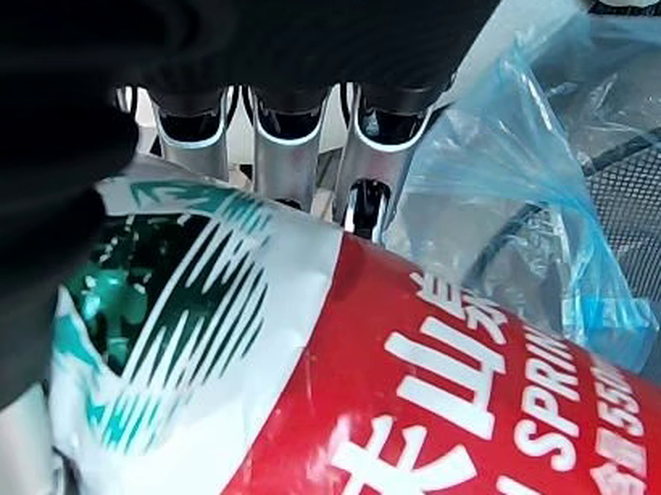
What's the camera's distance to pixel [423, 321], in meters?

around 0.087 metres

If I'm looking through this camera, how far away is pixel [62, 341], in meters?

around 0.068 metres

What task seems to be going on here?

A robot hand seems to be grasping or handling a bottle, perhaps to put it in or take it out of a plastic bag.

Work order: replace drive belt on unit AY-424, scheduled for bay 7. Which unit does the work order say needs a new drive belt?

The work order says unit AY-424 needs a new drive belt.

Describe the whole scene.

A close-up view shows a bottle with a red, white and green label beneath a dark robotic hand with silver metallic fingers. A translucent blue plastic bag is on the right, with dark mesh visible at the edge.

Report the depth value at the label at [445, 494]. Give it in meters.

around 0.073 metres

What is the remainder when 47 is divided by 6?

5

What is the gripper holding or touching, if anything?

A bottle with a red and white label

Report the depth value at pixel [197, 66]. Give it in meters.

around 0.063 metres

